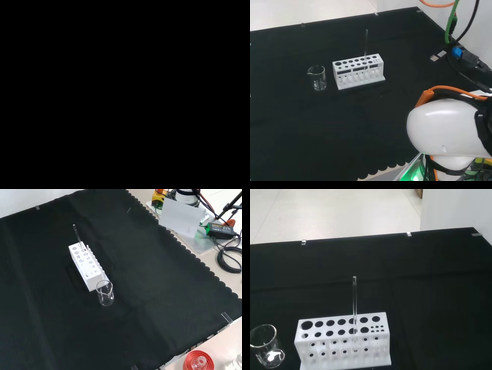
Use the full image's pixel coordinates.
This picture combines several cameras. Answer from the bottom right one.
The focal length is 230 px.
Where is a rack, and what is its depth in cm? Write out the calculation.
Pixel: (342, 343)
Edges: (295, 346), (389, 338)
Apparent size = sqrt((389 - 295)^2 + (346 - 338)^2) = 94 px
Actual size: about 22.5 cm
Depth = focal length * actual size / apparent size = 230 * 22.5 / 94 = 55.1 cm
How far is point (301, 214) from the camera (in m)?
3.045
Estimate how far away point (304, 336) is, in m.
0.566
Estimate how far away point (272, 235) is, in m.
2.622
